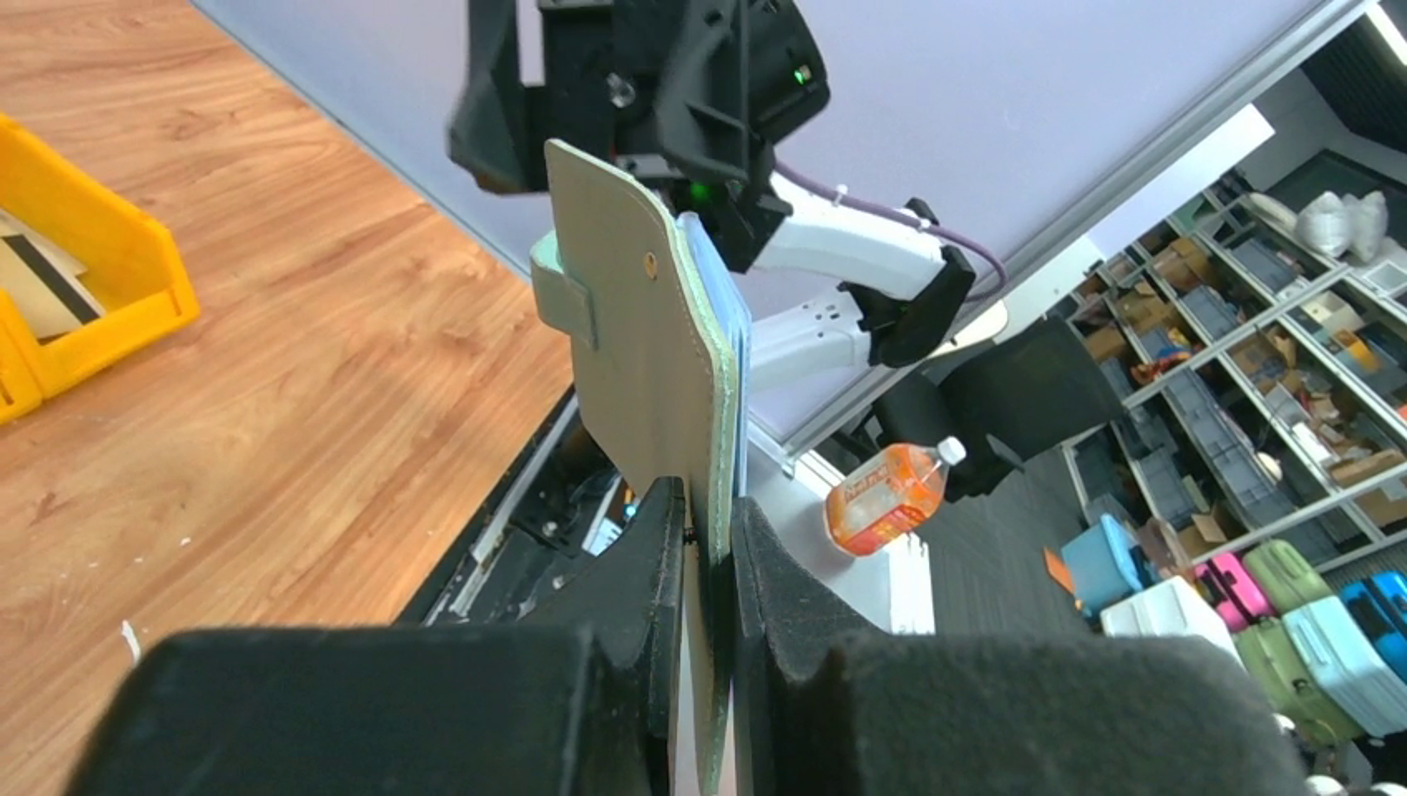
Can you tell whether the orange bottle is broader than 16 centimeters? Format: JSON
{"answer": false}

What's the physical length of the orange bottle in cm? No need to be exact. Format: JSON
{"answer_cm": 21}

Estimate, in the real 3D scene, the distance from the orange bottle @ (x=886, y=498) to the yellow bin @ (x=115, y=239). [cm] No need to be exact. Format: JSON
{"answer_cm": 79}

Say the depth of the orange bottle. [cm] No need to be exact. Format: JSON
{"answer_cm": 90}

